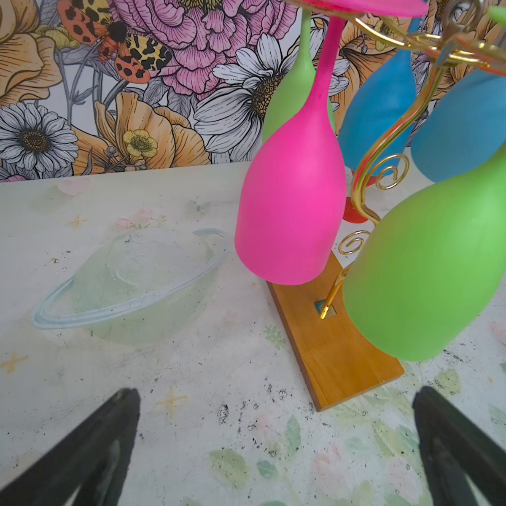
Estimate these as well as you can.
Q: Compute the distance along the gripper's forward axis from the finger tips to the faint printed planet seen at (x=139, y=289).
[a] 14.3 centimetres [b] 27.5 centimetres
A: b
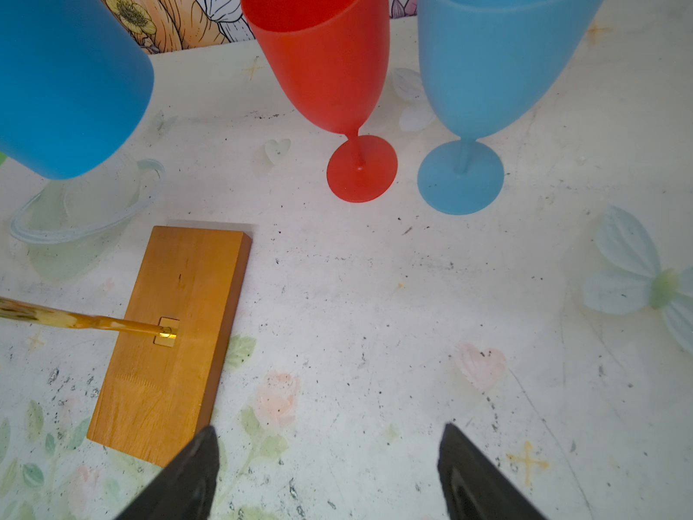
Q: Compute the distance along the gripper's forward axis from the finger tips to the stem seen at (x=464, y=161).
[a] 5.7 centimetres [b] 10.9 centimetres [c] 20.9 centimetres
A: c
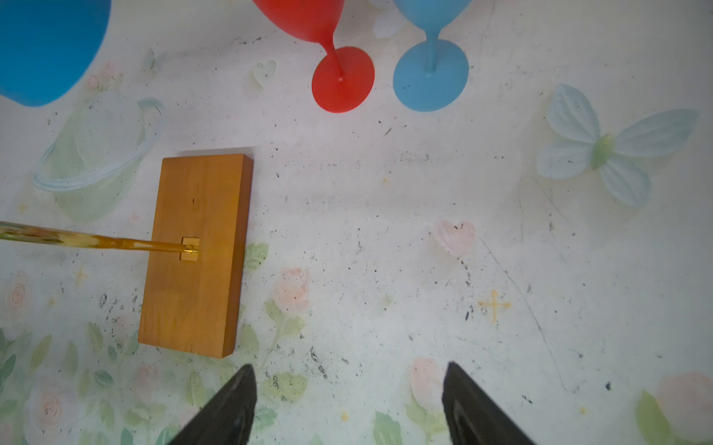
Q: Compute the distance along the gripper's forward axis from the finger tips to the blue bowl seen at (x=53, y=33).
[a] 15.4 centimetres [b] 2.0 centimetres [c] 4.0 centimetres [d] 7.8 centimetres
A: d
